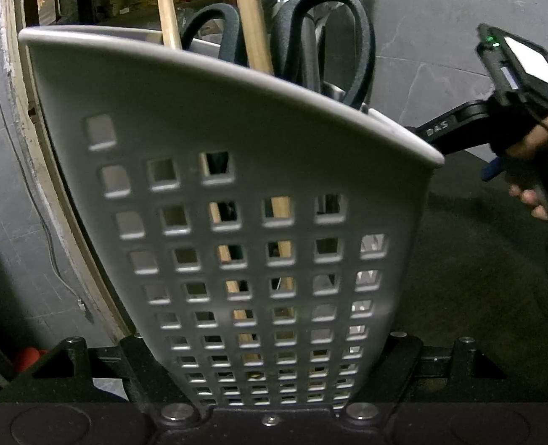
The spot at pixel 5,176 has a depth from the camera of 58.7 cm.
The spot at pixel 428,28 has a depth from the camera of 45.9 cm.
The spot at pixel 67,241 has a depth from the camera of 74.9 cm.
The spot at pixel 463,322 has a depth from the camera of 17.3 cm.
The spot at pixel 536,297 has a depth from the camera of 17.8 cm.
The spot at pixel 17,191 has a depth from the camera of 61.8 cm.
